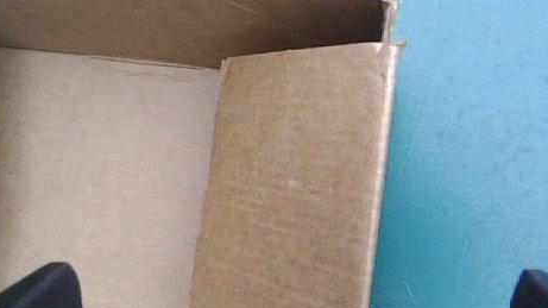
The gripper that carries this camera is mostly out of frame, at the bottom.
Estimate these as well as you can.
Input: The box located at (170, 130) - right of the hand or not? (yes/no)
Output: No.
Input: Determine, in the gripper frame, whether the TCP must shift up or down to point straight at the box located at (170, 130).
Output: down
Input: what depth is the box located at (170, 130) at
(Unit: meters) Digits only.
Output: 0.308
